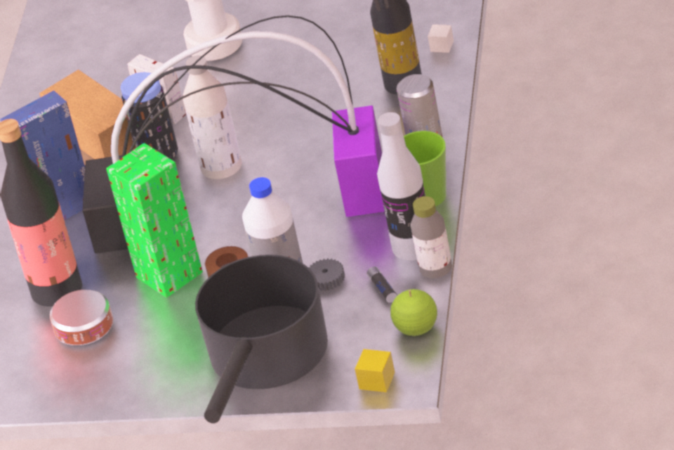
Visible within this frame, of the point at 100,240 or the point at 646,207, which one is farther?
the point at 646,207

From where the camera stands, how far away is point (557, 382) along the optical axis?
4786 millimetres

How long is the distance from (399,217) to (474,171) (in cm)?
124.8

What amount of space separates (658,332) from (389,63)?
820 mm

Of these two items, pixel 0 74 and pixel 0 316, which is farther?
pixel 0 74

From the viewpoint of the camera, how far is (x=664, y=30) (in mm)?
5462

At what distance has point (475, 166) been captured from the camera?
206.56 inches

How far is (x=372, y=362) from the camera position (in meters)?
3.846

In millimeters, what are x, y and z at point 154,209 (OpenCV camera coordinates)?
(-253, -22, 3982)

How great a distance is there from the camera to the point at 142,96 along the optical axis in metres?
4.044

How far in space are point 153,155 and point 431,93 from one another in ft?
1.391

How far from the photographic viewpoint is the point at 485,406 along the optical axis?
4769 millimetres

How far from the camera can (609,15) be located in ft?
18.132

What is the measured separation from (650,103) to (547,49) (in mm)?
272

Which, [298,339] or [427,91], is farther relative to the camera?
[427,91]

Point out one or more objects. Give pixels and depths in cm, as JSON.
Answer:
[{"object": "bottle", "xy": [269, 223], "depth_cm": 396.4}, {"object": "pot", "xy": [260, 325], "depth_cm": 399.2}]

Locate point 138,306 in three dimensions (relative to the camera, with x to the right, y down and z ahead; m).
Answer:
(-0.280, 0.116, 4.069)

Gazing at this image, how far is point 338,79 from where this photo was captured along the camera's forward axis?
406.9 centimetres
